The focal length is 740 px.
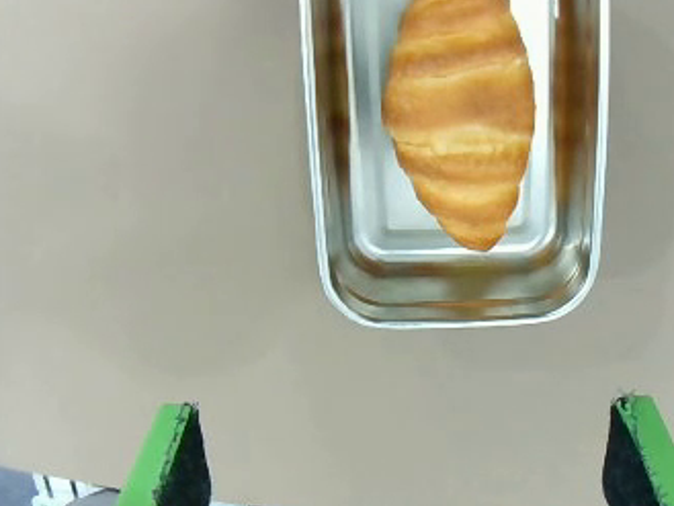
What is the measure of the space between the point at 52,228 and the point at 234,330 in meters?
0.12

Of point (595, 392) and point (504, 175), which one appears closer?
point (504, 175)

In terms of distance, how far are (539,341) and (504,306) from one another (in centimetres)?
6.9

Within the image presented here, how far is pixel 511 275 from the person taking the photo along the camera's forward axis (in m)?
0.37

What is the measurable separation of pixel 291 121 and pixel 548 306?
15.4 cm

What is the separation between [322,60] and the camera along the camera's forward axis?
1.038ft

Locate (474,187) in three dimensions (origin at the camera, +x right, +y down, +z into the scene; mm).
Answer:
(62, -29, 329)

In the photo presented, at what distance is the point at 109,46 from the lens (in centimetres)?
35.8

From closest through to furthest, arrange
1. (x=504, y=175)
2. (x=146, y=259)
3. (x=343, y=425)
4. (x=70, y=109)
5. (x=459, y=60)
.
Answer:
(x=459, y=60)
(x=504, y=175)
(x=70, y=109)
(x=146, y=259)
(x=343, y=425)

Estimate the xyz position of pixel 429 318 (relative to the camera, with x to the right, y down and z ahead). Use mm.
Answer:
(43, 31, 344)

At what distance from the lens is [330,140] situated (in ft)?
1.11

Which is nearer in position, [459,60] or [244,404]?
[459,60]

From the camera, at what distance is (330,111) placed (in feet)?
1.11

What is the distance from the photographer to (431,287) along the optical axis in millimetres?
370

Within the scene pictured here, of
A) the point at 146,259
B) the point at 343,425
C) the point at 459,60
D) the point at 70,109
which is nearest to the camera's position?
the point at 459,60

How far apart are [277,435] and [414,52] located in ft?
0.81

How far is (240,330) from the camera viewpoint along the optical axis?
41.6cm

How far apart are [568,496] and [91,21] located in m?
0.40

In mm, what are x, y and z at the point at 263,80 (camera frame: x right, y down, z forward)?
(-37, -85, 359)

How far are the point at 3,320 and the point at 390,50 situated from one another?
0.29 metres

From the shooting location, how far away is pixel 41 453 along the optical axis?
0.47 meters

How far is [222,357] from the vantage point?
16.73 inches

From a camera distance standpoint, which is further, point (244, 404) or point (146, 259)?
point (244, 404)
